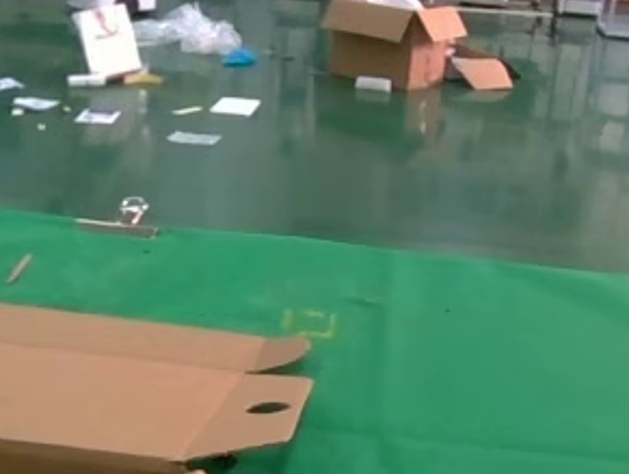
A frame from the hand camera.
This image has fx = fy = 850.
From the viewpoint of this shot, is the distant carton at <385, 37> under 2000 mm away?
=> No.
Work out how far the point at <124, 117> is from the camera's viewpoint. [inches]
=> 138.5
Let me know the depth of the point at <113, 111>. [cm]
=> 359.0
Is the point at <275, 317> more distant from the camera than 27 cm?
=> Yes.
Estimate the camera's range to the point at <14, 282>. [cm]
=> 65.6
